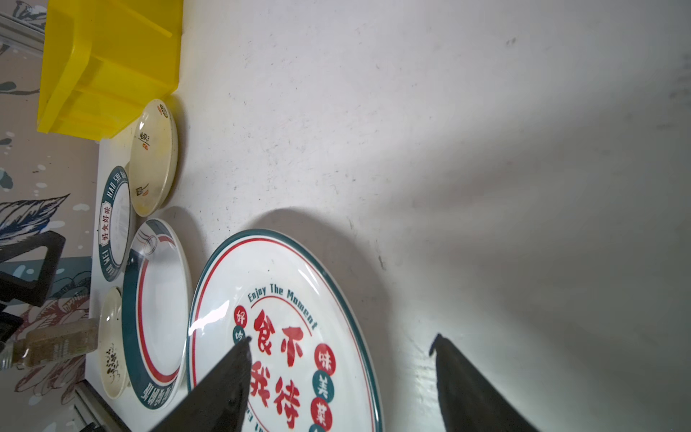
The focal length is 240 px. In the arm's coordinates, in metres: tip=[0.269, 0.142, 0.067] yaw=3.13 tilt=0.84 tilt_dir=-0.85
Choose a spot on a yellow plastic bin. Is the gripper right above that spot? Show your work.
Yellow plastic bin: pixel (111, 48)
Spot straight below the gripper: (399, 317)
Offset right in the picture ≈ -0.297 m
Offset up in the picture ≈ 0.246 m
Picture right, in the arm's axes = (cos(yaw), sin(yaw)) = (cos(3.13), sin(3.13)) = (-1.000, 0.012)
Picture up, in the arm's axes = (-sin(yaw), cos(yaw)) = (-0.012, -1.000)
Move = offset right × picture right + offset up × picture up = -0.297 × (-1.000, 0.012) + 0.246 × (-0.012, -1.000) = (0.294, -0.250) m
Target = tip + move = (0.269, 0.142) + (0.294, -0.250) = (0.563, -0.108) m
Length of the move = √(0.294² + (-0.250)²) = 0.386 m
Lined up (within 0.02 m)? 0.386 ≥ 0.02, so no
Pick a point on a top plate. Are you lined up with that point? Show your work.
Top plate: pixel (267, 294)
Spot straight below the gripper: (399, 317)
Offset right in the picture ≈ -0.110 m
Offset up in the picture ≈ 0.002 m
Picture right, in the arm's axes = (cos(yaw), sin(yaw)) = (cos(3.13), sin(3.13)) = (-1.000, 0.012)
Picture up, in the arm's axes = (-sin(yaw), cos(yaw)) = (-0.012, -1.000)
Move = offset right × picture right + offset up × picture up = -0.110 × (-1.000, 0.012) + 0.002 × (-0.012, -1.000) = (0.110, -0.003) m
Target = tip + move = (0.269, 0.142) + (0.110, -0.003) = (0.379, 0.139) m
Length of the move = √(0.110² + (-0.003)²) = 0.110 m
Lined up (within 0.02 m)? 0.110 ≥ 0.02, so no
